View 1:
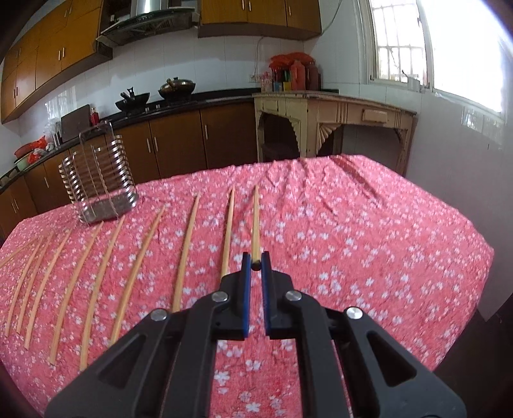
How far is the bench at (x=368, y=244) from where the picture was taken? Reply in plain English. Looks like 0.226 m.
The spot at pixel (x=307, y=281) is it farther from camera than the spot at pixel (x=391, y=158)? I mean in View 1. No.
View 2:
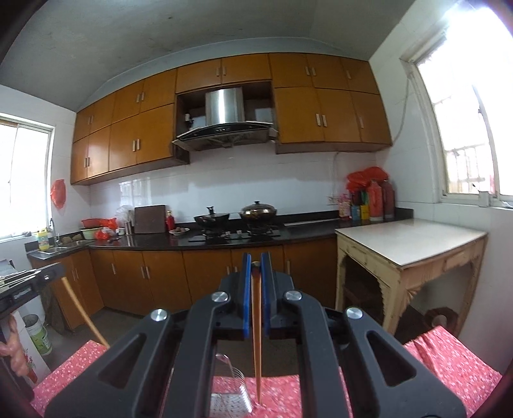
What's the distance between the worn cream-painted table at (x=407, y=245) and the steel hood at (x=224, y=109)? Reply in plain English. Close to 1.653 m.
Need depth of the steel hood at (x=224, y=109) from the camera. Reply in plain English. I'd say 1.551 m.
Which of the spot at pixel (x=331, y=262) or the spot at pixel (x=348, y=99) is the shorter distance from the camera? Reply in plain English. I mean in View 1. The spot at pixel (x=331, y=262), I think.
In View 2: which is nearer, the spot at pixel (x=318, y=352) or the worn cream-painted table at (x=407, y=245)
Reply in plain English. The spot at pixel (x=318, y=352).
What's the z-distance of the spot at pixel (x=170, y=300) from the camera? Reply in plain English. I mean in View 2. Approximately 1.427 m.
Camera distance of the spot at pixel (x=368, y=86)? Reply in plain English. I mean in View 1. 1.071 m from the camera.
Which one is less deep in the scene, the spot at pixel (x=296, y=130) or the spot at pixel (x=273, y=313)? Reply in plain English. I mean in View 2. Closer: the spot at pixel (x=273, y=313)
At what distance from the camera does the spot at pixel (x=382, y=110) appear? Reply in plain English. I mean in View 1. About 0.708 m.
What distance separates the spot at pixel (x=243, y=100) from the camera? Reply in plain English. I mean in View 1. The camera is 1.272 m from the spot at pixel (x=243, y=100).
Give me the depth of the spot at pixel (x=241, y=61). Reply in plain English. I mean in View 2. It's roughly 1.466 m from the lens.
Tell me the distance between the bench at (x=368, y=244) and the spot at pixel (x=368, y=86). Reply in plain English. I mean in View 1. My estimate is 1.451 m.
